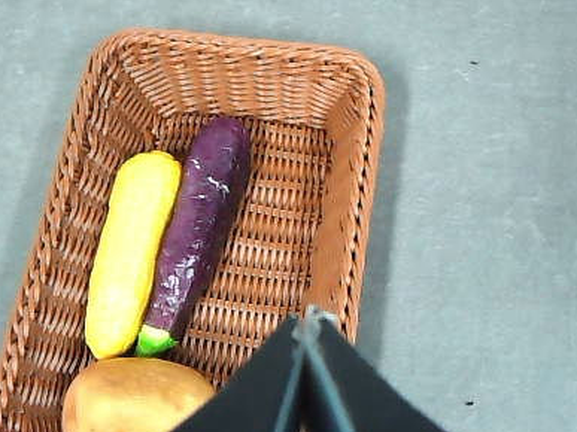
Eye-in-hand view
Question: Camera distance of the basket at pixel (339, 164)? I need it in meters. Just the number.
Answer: 0.442

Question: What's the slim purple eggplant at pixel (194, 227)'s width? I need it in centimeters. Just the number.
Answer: 3.6

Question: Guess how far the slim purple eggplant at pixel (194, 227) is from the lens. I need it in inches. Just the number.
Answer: 16.2

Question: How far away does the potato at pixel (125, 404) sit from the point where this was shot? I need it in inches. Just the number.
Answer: 14.1

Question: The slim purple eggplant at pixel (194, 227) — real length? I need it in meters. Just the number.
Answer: 0.143

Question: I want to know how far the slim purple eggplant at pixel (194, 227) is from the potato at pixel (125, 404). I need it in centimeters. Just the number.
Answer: 11.0

